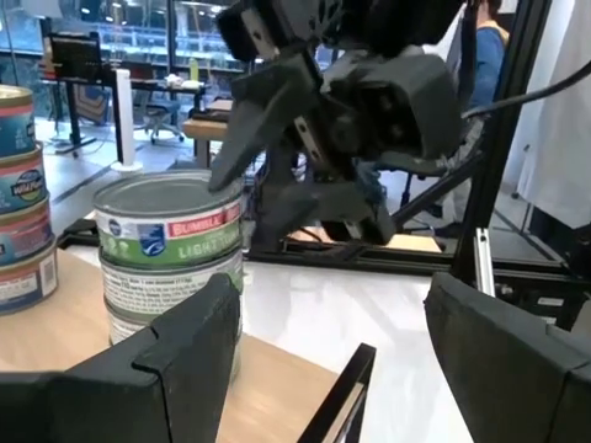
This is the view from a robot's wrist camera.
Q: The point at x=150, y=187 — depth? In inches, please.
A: Approx. 8.7 inches.
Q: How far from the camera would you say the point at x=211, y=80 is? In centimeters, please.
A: Approx. 409.3 centimeters.
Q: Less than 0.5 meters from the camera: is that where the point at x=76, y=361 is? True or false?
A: True.
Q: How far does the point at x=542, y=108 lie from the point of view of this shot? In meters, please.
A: Approx. 2.774 meters.
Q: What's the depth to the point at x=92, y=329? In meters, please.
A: Approx. 0.298 meters.
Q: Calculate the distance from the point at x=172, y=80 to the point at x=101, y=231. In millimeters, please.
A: Approx. 3951 millimeters.
